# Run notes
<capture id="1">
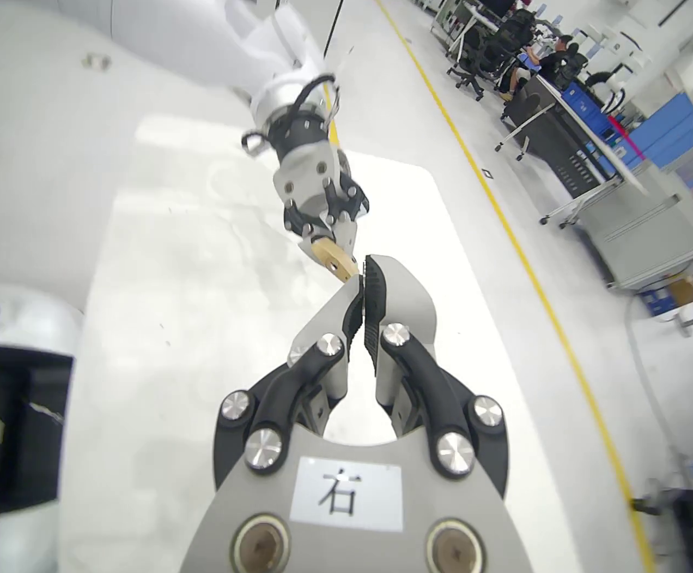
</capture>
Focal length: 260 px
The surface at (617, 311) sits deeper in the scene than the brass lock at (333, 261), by 6 ft.
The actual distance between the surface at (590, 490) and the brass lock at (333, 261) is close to 7 ft.
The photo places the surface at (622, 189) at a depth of 7 ft.
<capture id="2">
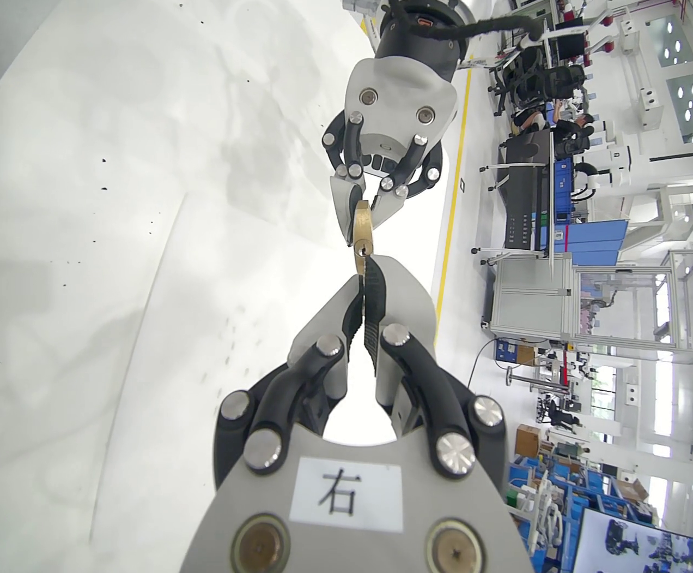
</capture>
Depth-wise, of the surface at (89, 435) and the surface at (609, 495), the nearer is the surface at (89, 435).
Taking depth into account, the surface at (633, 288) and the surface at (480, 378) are 6 ft apart.
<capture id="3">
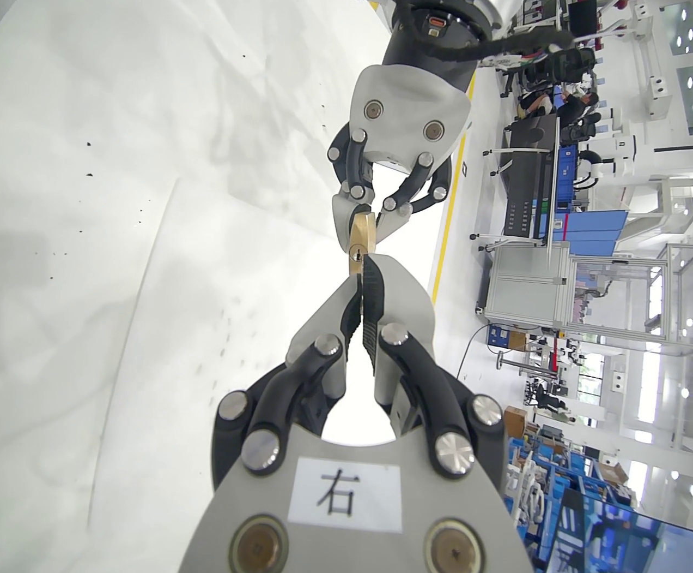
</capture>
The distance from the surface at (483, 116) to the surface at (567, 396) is 20 ft.
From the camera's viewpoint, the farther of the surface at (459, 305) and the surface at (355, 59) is the surface at (459, 305).
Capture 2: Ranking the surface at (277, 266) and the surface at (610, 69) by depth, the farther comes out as the surface at (610, 69).
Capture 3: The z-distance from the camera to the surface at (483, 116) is 9 ft.
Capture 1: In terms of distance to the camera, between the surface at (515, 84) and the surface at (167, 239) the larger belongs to the surface at (515, 84).
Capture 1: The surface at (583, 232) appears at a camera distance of 9 ft.
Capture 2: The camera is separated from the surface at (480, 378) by 10 ft.
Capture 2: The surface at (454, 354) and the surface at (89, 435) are 9 ft apart.
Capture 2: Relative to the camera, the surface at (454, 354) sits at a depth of 8 ft.
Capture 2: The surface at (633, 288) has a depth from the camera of 8 ft.
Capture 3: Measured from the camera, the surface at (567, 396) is 18 ft away.
